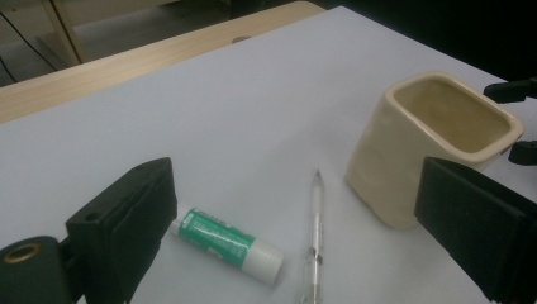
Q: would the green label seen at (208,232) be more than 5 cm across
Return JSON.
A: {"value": false}
